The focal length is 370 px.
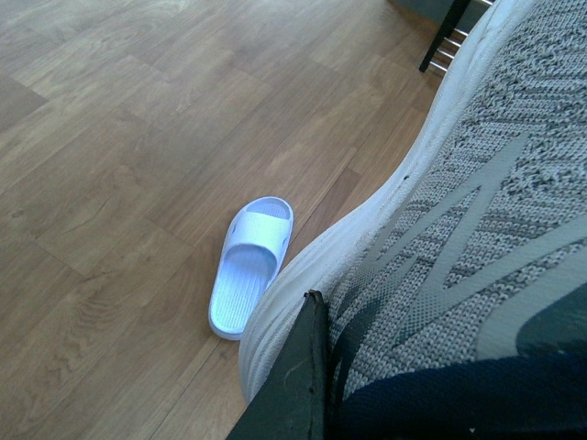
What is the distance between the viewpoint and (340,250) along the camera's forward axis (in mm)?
109

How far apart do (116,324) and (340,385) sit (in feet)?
1.781

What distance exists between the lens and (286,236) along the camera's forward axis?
0.578m

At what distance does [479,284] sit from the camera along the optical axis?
0.207 ft

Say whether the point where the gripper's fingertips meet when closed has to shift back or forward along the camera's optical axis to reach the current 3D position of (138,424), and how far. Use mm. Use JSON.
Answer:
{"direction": "forward", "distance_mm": 370}

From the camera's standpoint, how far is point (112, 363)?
0.504 meters

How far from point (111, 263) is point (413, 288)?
0.591 metres

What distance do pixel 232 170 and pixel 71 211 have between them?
28.1 cm

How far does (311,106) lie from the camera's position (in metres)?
0.782

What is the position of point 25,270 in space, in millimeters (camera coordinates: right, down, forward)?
(-411, 71, 557)

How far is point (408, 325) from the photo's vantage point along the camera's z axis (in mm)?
66

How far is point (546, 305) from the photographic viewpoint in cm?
5.7

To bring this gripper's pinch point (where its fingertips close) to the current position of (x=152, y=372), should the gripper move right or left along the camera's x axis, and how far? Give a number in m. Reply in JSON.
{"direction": "left", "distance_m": 0.203}

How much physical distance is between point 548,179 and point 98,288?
603 millimetres

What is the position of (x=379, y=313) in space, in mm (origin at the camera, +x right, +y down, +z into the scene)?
(17, 18, 73)

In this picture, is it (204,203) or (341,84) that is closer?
(204,203)

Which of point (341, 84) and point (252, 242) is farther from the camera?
point (341, 84)

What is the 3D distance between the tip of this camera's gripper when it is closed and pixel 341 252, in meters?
0.016

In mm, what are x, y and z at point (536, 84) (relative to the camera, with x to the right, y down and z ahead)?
(63, -36, 94)

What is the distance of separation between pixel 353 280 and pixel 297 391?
0.033m

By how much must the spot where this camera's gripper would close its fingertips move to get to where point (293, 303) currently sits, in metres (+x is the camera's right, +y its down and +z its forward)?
(-0.009, 0.002, 0.004)

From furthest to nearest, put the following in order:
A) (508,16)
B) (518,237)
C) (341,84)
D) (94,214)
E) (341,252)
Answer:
(341,84) → (94,214) → (508,16) → (341,252) → (518,237)

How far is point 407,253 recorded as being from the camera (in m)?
0.079

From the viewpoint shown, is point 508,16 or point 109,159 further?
point 109,159

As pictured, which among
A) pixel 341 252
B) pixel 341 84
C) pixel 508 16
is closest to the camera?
pixel 341 252

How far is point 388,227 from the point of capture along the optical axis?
9.4 centimetres

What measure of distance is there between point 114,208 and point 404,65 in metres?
0.727
